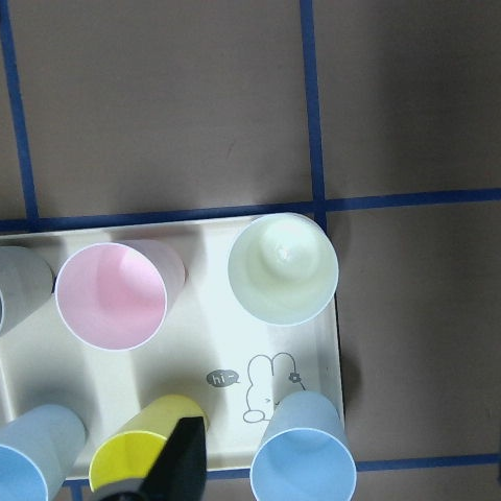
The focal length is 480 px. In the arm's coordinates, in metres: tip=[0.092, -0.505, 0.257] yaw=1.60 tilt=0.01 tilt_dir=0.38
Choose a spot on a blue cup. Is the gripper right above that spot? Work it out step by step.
Blue cup: at (302, 463)
Going straight down, the gripper lands at: (335, 282)
Error right in the picture ≈ -0.031 m
Error up in the picture ≈ -0.152 m
Picture right, in the arm's axes = (cos(yaw), sin(yaw)) = (cos(1.60), sin(1.60)) = (-0.029, 1.000)
Picture up, in the arm's axes = (-sin(yaw), cos(yaw)) = (-1.000, -0.029)
Move = error right · picture right + error up · picture up = -0.031 · (-0.029, 1.000) + (-0.152) · (-1.000, -0.029) = (0.153, -0.027) m
New position = tip + move = (0.092, -0.505) + (0.153, -0.027) = (0.245, -0.532) m
Length of the move = √(0.153² + (-0.027)²) = 0.155 m
Lined up (within 0.02 m)? 0.155 ≥ 0.02, so no
